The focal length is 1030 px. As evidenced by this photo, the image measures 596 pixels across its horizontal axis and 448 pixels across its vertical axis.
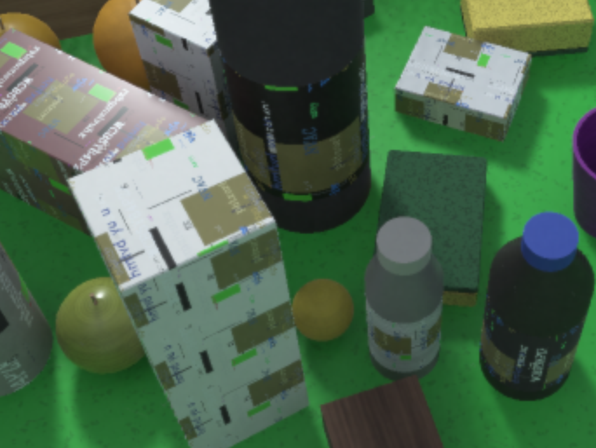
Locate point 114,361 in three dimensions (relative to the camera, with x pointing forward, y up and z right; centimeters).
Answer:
(65.2, -8.3, -10.9)

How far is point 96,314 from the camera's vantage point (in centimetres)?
64.5

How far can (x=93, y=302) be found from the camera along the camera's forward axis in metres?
0.65

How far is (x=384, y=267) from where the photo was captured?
0.57 meters

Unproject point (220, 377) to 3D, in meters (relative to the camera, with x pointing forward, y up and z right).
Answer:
(0.574, -0.083, -0.041)

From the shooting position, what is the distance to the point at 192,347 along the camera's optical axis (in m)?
0.54

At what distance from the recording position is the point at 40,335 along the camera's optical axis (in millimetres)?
672

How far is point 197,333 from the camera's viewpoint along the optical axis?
52.9cm

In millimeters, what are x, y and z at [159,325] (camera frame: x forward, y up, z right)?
(506, -48, -64)

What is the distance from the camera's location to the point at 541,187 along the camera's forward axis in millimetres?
734

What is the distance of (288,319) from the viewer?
562 millimetres

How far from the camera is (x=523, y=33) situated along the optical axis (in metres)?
0.78
